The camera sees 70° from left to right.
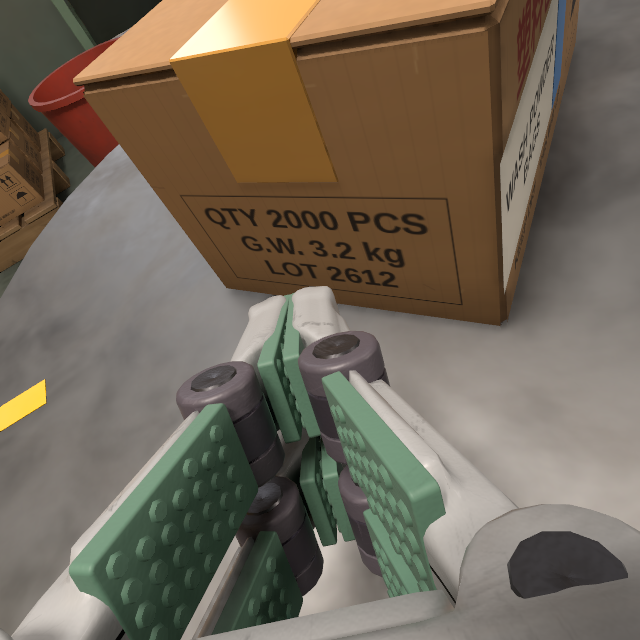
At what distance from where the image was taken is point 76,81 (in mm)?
179

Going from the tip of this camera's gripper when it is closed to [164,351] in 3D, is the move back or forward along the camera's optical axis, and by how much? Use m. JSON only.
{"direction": "forward", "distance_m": 0.134}

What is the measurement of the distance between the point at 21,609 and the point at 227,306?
6.59 inches

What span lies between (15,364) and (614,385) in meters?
0.338

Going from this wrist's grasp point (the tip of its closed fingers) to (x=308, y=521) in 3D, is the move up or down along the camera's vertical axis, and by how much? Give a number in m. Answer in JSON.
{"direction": "down", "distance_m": 0.024}

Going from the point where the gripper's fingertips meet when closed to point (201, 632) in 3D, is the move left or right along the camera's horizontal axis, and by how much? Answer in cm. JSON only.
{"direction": "left", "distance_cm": 1.7}

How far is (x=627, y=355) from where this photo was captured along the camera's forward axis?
0.176 m

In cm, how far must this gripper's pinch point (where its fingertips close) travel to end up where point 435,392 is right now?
8.3

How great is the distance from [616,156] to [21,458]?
35.6cm

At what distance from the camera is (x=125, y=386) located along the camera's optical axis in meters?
0.255

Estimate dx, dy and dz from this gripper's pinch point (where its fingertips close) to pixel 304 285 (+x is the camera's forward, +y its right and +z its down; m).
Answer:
(0.109, -0.006, -0.038)

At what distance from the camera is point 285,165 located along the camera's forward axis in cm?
17.0

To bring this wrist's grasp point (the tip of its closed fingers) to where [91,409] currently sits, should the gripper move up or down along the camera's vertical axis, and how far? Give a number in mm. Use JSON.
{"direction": "down", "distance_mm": 29}

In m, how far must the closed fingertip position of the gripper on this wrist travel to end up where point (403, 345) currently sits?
0.094

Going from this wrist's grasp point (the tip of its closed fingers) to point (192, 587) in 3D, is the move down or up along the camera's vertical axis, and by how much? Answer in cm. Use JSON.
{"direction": "down", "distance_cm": 1.8}

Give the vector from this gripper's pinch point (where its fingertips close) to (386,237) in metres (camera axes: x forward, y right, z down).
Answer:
(0.054, 0.028, -0.053)

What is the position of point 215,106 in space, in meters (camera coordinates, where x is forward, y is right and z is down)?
(0.160, -0.037, -0.075)

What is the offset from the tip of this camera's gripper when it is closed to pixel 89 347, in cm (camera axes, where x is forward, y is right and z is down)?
(15.9, -14.3, -0.3)

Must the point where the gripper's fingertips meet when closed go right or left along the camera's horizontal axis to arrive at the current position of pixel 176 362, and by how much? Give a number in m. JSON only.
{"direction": "left", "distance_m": 0.078}

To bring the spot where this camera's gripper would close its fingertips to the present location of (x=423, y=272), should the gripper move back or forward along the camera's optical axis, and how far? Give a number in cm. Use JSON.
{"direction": "forward", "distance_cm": 6.3}
